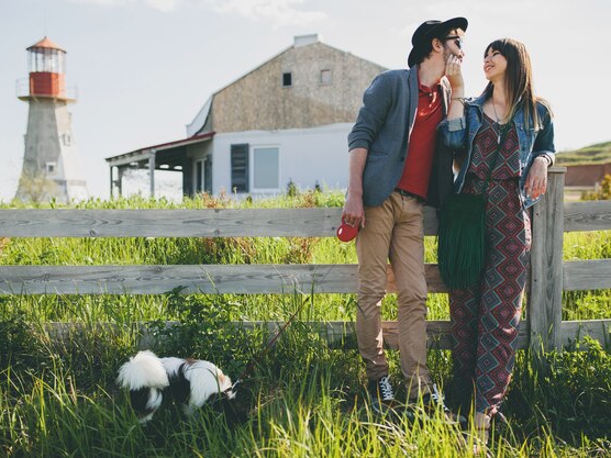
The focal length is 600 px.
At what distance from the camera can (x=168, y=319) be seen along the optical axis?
167 inches

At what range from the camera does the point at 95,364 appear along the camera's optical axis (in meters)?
3.85

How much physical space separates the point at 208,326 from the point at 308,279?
72 centimetres

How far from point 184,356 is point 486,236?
6.46 ft

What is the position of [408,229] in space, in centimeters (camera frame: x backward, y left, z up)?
(-352, -60, 0)

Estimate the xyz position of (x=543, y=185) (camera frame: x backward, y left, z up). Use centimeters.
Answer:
(-343, -136, 25)

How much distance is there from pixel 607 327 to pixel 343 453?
91.0 inches

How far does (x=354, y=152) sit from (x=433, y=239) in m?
3.17

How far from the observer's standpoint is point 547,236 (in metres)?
3.87

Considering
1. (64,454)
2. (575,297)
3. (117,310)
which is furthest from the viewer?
(575,297)

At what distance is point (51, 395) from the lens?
11.2 feet

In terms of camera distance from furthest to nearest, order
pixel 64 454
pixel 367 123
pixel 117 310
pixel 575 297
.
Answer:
pixel 575 297
pixel 117 310
pixel 367 123
pixel 64 454

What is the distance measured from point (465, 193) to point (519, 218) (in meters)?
0.33

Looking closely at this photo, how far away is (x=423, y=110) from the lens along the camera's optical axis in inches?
137

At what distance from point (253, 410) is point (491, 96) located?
2231mm

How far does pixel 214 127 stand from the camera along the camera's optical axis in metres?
22.3

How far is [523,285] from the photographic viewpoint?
345 cm

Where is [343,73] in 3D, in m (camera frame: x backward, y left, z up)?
(-20.61, -1.30, 5.36)

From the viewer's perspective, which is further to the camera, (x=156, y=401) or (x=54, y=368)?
(x=54, y=368)

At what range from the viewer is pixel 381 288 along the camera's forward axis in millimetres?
3506

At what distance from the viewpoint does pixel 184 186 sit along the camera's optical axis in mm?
27906

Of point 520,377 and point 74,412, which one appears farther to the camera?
point 520,377
